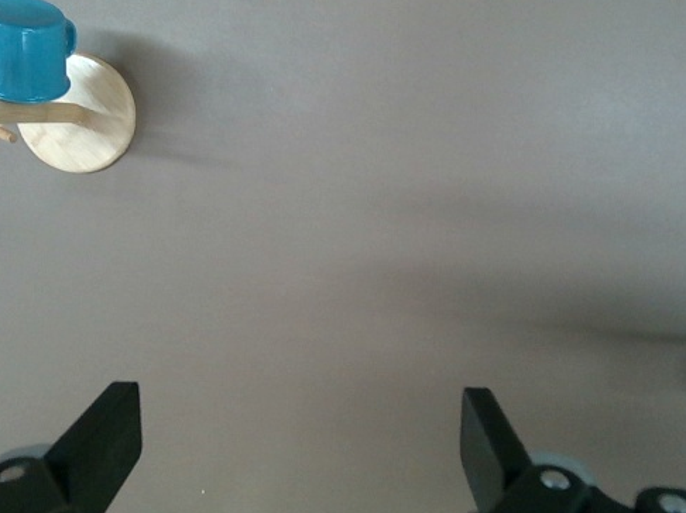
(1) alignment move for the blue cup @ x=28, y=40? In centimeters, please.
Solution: left by 24.2cm / up by 17.8cm
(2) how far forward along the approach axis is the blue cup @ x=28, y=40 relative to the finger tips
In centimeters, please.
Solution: 29.6cm
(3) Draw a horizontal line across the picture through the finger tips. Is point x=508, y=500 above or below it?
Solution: below
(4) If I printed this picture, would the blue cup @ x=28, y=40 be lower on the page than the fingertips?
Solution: no
